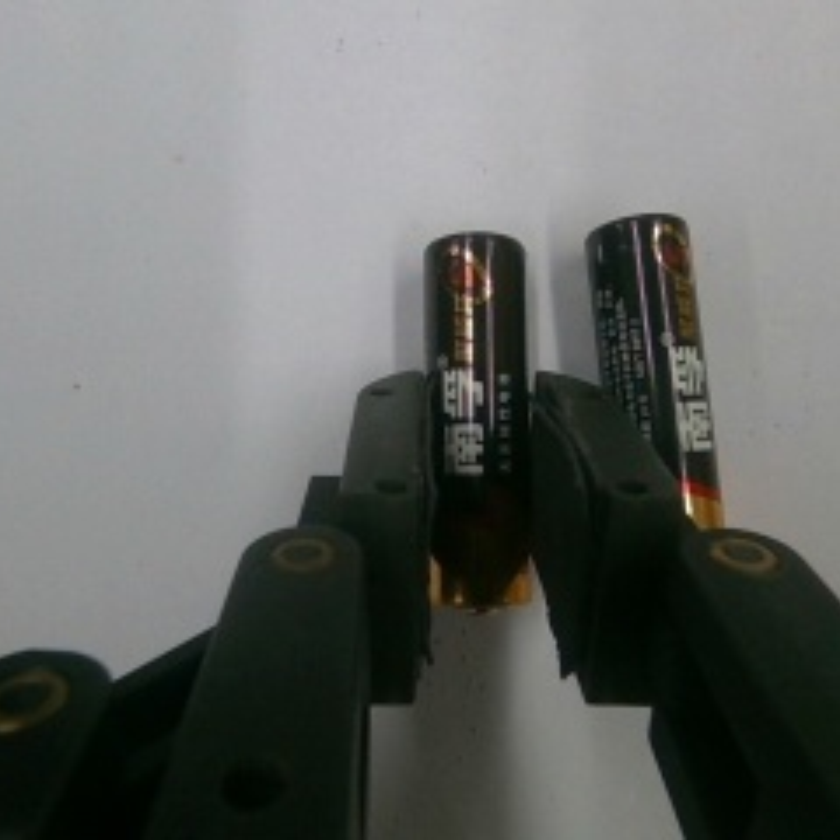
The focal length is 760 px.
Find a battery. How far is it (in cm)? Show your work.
Position in the image: (474, 260)
Edge pixels: (473, 232), (483, 610)
Apparent size = sqrt((483 - 473)**2 + (610 - 232)**2) = 378 px
Actual size ~ 4.5 cm
Depth = focal length * actual size / apparent size = 760 * 4.5 / 378 = 9.0 cm
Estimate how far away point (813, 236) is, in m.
0.114
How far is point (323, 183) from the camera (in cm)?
11.5
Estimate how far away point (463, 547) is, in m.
0.090
